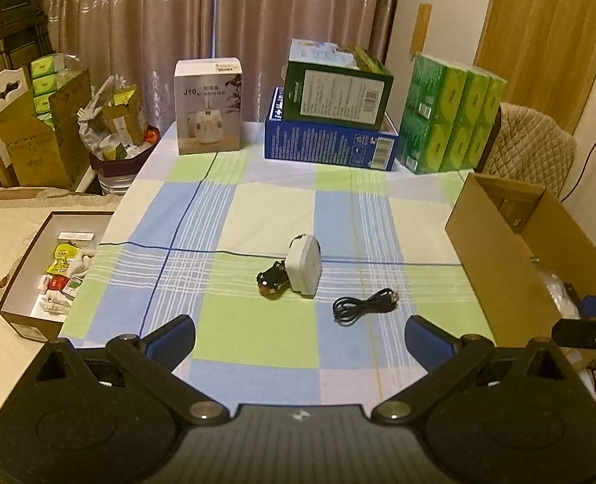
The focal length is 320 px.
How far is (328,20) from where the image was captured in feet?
4.075

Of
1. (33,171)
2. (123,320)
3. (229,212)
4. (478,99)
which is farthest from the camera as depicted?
(33,171)

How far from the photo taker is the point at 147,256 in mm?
441

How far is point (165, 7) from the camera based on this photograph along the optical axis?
114.5 cm

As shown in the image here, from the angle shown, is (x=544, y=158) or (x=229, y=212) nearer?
(x=229, y=212)

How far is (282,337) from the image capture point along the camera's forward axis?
0.378 metres

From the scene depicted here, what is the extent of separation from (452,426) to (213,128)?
2.169 feet

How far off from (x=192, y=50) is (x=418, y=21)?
3.445 feet

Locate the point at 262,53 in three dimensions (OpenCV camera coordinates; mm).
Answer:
(-176, -915, 1363)

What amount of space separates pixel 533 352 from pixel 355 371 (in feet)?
1.009

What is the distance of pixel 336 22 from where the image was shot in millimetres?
1255

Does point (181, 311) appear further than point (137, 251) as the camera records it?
No

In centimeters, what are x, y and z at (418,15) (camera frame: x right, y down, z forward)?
(43.8, -82.7, 89.4)

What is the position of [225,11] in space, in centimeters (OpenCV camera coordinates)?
(-34.2, -107.0, 118.5)

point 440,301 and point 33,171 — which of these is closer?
point 440,301

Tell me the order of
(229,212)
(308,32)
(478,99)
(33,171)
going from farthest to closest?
(308,32) > (33,171) > (478,99) > (229,212)

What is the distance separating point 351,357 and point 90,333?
0.332 metres

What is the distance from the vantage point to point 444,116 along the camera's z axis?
60.1 centimetres

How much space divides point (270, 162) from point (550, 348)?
628 mm

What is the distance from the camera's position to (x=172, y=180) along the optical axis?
57.5cm

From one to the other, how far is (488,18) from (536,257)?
605 mm

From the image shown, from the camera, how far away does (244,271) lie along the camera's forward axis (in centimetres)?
44.7

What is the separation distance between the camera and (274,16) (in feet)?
4.092
